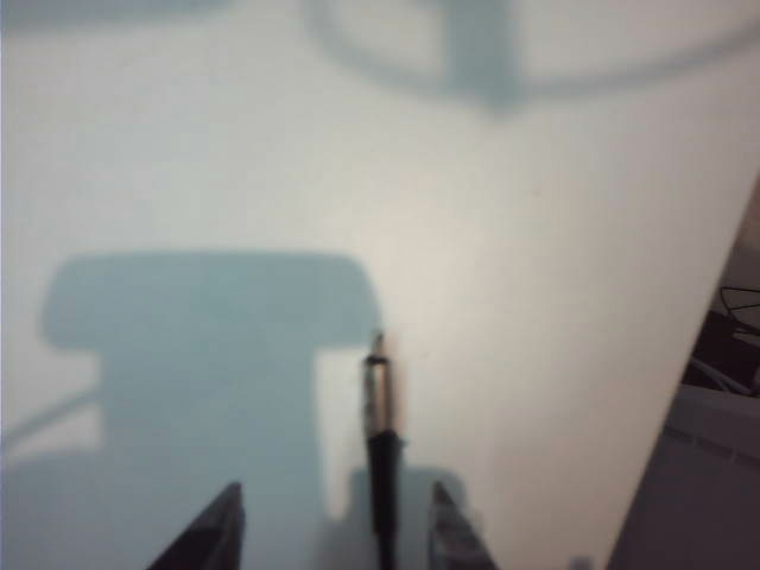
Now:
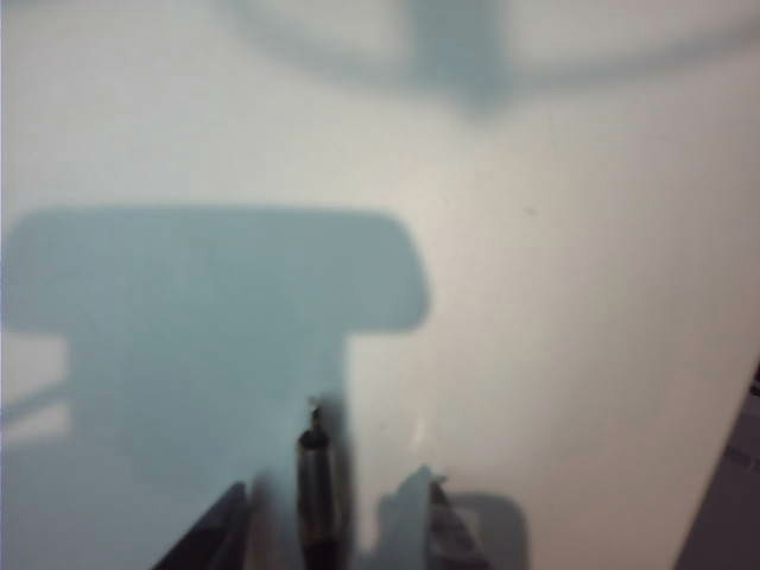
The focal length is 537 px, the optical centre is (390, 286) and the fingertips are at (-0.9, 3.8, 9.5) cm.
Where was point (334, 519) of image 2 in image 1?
[394, 417]
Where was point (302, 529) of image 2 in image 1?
[367, 425]
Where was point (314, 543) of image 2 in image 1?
[377, 434]
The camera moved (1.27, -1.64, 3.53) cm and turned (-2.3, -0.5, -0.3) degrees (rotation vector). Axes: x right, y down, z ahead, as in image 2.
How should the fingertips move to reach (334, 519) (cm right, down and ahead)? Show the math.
Same point in image 1: (394, 417)
Lens distortion: small
Without the rotation = (394, 417) rotated by (2.3, 0.5, 0.3) degrees = (398, 394)
Parallax in y = 394 - 519 = -125 px
Pixels from centre = 394 - 286 = 108 px
Depth = (focal length * move down - pixels from centre * move ahead) / parallax = (537 * (-1.64) - 108 * 3.53) / (-125) = (-880.68 - 381.24) / (-125) = -1261.92 / (-125) = 10.1 cm
Right of the camera = (x - centre x) * depth / focal length = (334 - 390) * 10.1 / 537 = -1.1 cm
Down from the camera = (y - centre y) * depth / focal length = (519 - 286) * 10.1 / 537 = 4.4 cm
Offset = (right, down, depth) - fingertips = (-1.1, 4.4, 10.1) - (-0.9, 3.8, 9.5) = (-0.2, 0.6, 0.6) cm
Between the fingers? yes
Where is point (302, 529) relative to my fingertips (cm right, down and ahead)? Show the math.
Same point in image 1: (367, 425)
Lens distortion: small
Without the rotation = (367, 425) rotated by (2.3, 0.5, 0.3) degrees = (371, 402)
Parallax in y = 402 - 529 = -127 px
Pixels from centre = 402 - 286 = 116 px
Depth = (focal length * move down - pixels from centre * move ahead) / parallax = (537 * (-1.64) - 116 * 3.53) / (-127) = (-880.68 - 409.48) / (-127) = -1290.16 / (-127) = 10.2 cm
Right of the camera = (x - centre x) * depth / focal length = (302 - 390) * 10.2 / 537 = -1.7 cm
Down from the camera = (y - centre y) * depth / focal length = (529 - 286) * 10.2 / 537 = 4.6 cm
Offset = (right, down, depth) - fingertips = (-1.7, 4.6, 10.2) - (-0.9, 3.8, 9.5) = (-0.8, 0.8, 0.7) cm
Between the fingers? maybe
